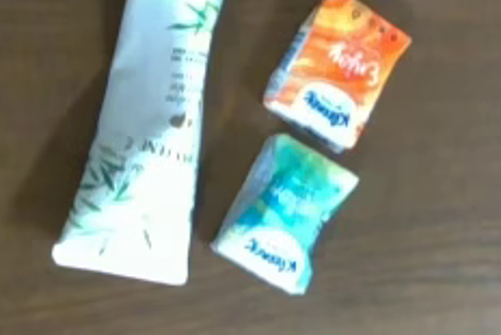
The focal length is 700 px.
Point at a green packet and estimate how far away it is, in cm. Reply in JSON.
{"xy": [299, 186], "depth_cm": 36.6}
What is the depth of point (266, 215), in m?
0.361
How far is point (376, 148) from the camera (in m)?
0.415
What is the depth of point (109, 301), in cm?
37.7
